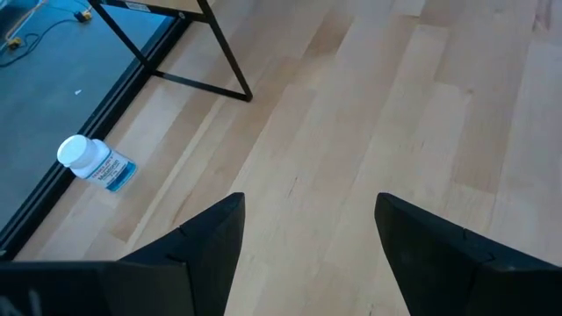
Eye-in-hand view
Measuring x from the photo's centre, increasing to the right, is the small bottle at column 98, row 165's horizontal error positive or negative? negative
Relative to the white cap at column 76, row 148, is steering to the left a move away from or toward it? toward
